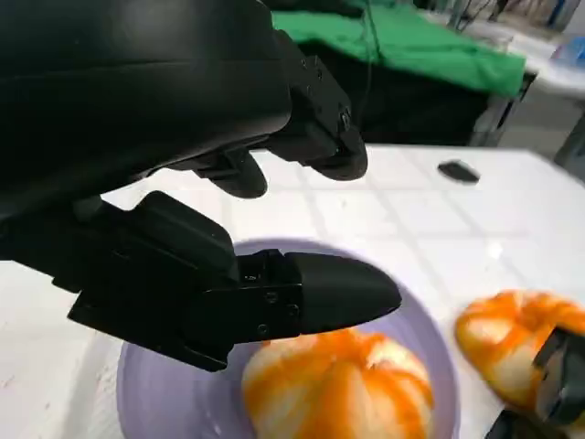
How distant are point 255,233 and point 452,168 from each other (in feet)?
0.994

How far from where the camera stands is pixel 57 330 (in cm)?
23.0

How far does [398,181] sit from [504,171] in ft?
0.575

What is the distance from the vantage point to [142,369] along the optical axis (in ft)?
0.665

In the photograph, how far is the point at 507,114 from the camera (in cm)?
71.3

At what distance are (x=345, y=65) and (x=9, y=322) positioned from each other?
0.623 metres

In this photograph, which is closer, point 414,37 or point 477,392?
point 477,392

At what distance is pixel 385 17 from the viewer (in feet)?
2.976

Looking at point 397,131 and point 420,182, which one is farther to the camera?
point 397,131

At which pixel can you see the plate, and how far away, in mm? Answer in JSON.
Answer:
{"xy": [156, 394], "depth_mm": 198}

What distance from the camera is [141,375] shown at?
0.199 meters

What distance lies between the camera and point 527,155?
1.842ft

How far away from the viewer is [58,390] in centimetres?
20.1

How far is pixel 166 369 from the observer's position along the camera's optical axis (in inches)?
8.37

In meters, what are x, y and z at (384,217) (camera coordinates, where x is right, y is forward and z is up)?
(0.092, 0.382, 0.004)

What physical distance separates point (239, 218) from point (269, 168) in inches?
4.22

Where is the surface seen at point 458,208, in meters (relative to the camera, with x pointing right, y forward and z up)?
(0.185, 0.412, 0.015)

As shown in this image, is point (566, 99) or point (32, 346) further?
point (566, 99)
